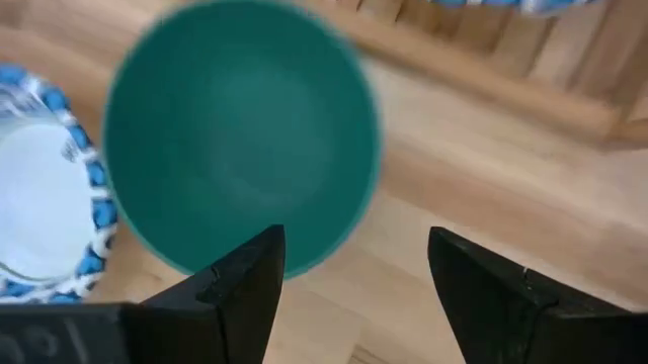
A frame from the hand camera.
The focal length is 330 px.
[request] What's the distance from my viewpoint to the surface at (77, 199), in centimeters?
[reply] 25
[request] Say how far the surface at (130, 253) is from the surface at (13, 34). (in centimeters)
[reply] 20
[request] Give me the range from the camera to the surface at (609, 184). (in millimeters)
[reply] 177
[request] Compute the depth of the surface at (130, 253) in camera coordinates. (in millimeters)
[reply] 248
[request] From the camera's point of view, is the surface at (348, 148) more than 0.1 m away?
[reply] Yes
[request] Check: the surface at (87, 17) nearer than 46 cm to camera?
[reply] Yes
